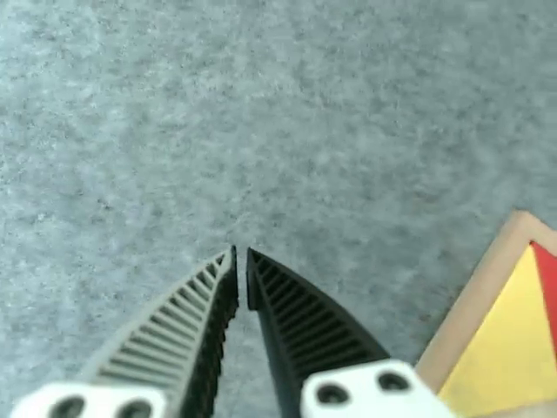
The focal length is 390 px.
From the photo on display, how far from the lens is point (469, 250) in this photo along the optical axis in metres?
0.187

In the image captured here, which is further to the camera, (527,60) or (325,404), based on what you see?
(527,60)

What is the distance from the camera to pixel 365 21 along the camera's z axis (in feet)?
0.637

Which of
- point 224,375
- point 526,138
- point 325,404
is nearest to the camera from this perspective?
point 325,404

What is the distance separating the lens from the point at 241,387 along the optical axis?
172 millimetres

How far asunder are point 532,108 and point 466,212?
0.065 m

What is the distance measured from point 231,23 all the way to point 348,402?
0.174m

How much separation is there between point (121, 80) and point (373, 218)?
5.20 inches

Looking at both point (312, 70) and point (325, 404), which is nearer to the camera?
point (325, 404)

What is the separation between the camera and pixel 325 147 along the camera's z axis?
0.186m

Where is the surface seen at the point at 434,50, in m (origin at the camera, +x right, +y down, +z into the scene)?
(0.078, -0.079, 0.196)

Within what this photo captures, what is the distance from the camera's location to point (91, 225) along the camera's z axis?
17.3 cm

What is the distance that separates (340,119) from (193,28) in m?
0.082

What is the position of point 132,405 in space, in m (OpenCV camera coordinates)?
(-0.026, 0.034, 0.070)

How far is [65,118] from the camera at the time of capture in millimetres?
176

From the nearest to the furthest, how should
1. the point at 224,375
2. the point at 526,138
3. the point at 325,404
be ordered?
the point at 325,404
the point at 224,375
the point at 526,138

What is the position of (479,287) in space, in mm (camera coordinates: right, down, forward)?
(93, 35, 182)

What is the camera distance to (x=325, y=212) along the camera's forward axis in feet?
0.598

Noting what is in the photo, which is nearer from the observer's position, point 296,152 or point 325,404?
point 325,404

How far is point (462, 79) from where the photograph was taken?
195 millimetres

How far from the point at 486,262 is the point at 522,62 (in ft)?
0.341

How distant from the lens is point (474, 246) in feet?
0.614
